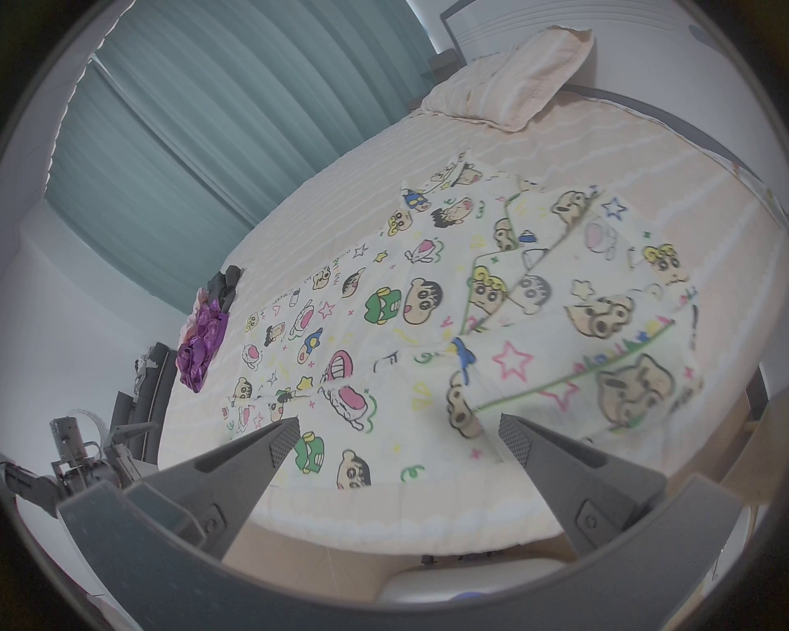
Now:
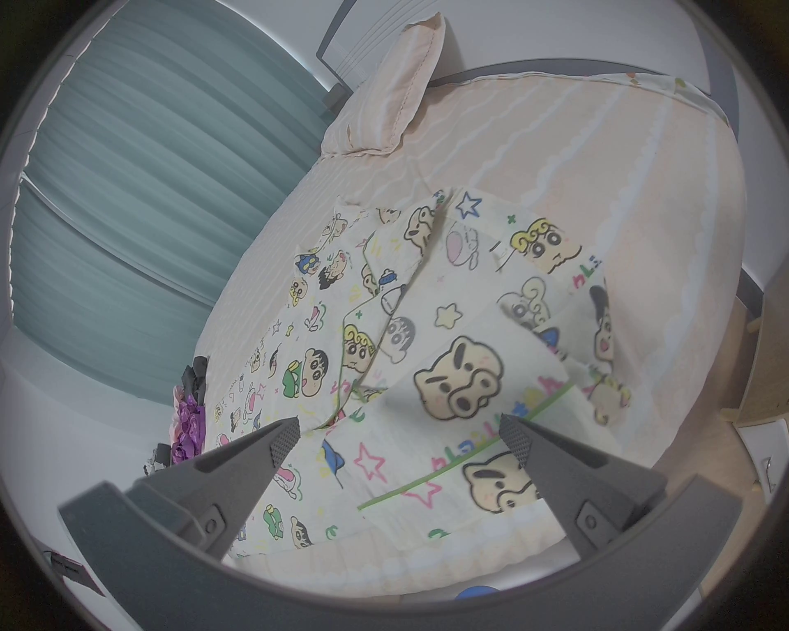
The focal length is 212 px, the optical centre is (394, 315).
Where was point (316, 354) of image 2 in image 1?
[426, 285]
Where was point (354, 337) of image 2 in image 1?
[484, 279]
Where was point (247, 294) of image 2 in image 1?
[310, 217]
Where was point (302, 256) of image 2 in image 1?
[410, 192]
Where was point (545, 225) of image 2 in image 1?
[671, 250]
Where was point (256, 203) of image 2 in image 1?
[329, 135]
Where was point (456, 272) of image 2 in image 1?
[593, 257]
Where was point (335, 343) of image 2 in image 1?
[455, 280]
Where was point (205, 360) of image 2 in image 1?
[239, 271]
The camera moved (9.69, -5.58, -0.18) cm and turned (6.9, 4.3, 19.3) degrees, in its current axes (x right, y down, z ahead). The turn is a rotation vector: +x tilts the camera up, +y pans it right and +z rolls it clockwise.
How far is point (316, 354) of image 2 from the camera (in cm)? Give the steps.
In image 1: (426, 285)
Lens distortion: small
Corrected for the turn = (426, 285) rotated by (-6.9, -4.3, -19.3) degrees = (403, 304)
Shift in x = 403 - 316 = 87 px
Pixels from centre = 403 - 394 = 9 px
Depth = (focal length * move right - pixels from centre * move ahead) / shift = (212 * 9.69 - 9 * (-0.18)) / 87 = (2054.28 - (-1.62)) / 87 = 2055.9 / 87 = 23.6 cm
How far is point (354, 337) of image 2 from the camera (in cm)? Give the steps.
In image 1: (484, 279)
Lens distortion: small
Corrected for the turn = (484, 279) rotated by (-6.9, -4.3, -19.3) degrees = (453, 281)
Shift in x = 453 - 354 = 99 px
Pixels from centre = 453 - 394 = 59 px
Depth = (focal length * move right - pixels from centre * move ahead) / shift = (212 * 9.69 - 59 * (-0.18)) / 99 = (2054.28 - (-10.62)) / 99 = 2064.9 / 99 = 20.9 cm
